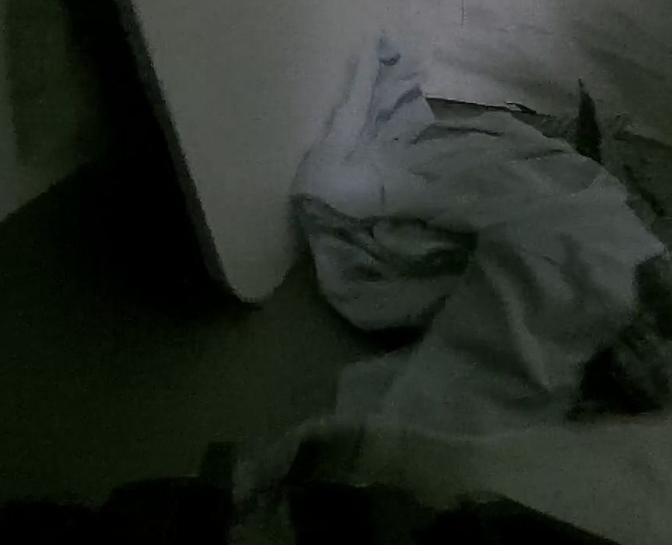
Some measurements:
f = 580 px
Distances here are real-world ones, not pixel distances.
Q: What's the as-the-crow-flies distance from point column 186, row 76 to point column 612, row 244? No need to be exact.
A: 26cm
Q: What's the z-distance of point column 612, row 244 from the camera? No need to be exact.
A: 33cm
Q: From this vantage point, how far off is point column 186, row 76? No need to be exact.
A: 27cm
Q: Give an estimate of the distance between point column 214, row 131 and point column 22, row 455. No need to be exact.
A: 20cm
Q: What depth would a depth sensor at the camera report for point column 546, row 267? No need to be exact.
A: 31cm
Q: Is point column 255, row 392 set back farther from the camera than point column 22, row 455? (Y/N)
A: Y
Q: does point column 214, row 131 exceed 40cm in distance from the camera
(Y/N)
A: N
Q: Would point column 125, row 416 be more than 20cm from the camera in this shot? (Y/N)
A: Y
